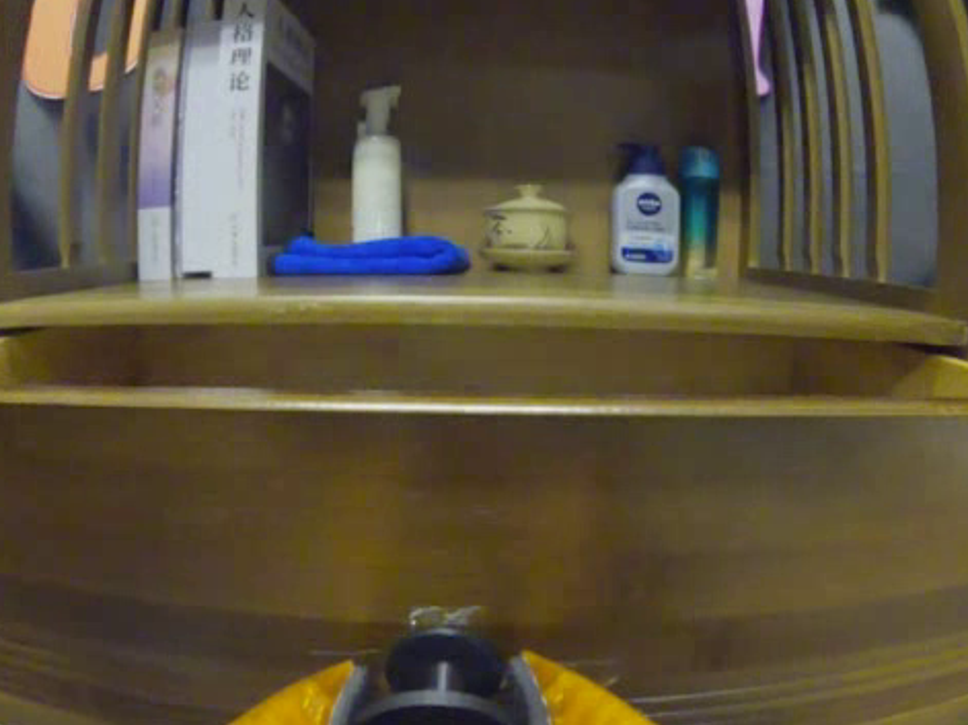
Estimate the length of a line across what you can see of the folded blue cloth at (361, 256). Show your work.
Real span ≈ 14.4 cm
Edge pixels: (276, 256), (469, 256)
Span in pixels = 469 − 276 = 193 px
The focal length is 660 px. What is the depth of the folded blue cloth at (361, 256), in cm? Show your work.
Depth = focal length × real span / span in pixels = 660 × 14.4 / 193 = 49.2 cm
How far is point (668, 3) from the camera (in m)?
0.522
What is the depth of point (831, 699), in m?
0.142
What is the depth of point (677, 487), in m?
0.129
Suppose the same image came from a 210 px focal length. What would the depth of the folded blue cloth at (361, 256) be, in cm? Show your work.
Depth = focal length × real span / span in pixels = 210 × 14.4 / 193 = 15.7 cm
